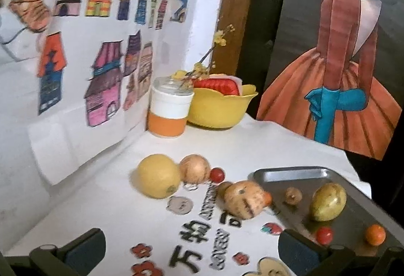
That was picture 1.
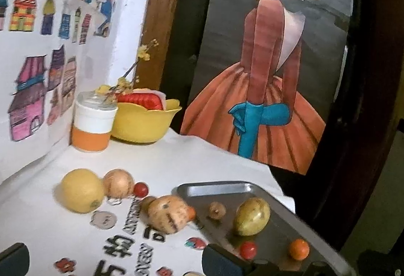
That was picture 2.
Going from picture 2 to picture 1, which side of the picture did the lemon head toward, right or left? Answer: right
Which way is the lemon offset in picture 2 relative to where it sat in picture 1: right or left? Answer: left
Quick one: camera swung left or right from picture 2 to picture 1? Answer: left
